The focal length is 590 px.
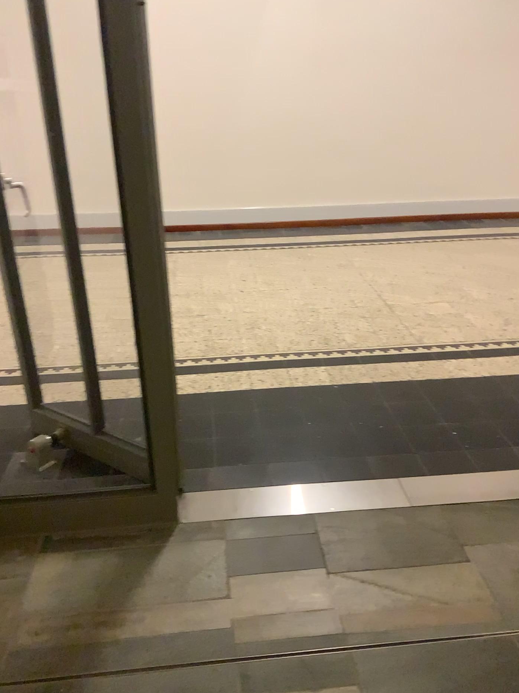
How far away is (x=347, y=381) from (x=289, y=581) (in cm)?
133

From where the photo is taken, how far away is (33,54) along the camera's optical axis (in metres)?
1.41

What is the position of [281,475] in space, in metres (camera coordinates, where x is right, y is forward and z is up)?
(0.08, 2.27, -0.49)

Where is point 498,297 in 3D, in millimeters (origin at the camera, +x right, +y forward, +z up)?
(1612, 3980, 331)

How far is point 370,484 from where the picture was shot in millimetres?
2216

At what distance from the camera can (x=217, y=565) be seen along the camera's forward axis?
6.11 ft

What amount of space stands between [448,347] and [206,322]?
4.68ft

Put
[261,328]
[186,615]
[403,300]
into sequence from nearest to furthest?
[186,615]
[261,328]
[403,300]

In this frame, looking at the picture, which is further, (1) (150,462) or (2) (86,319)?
(1) (150,462)

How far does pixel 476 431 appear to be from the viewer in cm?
252

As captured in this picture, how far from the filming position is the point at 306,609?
170 cm

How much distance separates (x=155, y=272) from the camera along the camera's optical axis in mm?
1758

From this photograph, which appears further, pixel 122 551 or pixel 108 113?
pixel 122 551

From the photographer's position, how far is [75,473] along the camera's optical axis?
220cm

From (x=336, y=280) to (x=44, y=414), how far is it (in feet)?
8.32

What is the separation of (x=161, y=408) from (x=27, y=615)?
70 cm

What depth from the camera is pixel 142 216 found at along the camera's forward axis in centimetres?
162

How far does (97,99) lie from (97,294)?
3.88ft

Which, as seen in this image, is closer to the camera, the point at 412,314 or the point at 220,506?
the point at 220,506

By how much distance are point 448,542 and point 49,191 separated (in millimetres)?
1616

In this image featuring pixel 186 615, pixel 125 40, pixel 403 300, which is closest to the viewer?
pixel 125 40

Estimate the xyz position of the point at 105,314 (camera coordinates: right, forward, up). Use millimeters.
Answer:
(-682, 2623, 143)

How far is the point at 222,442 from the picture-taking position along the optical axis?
2.47 metres
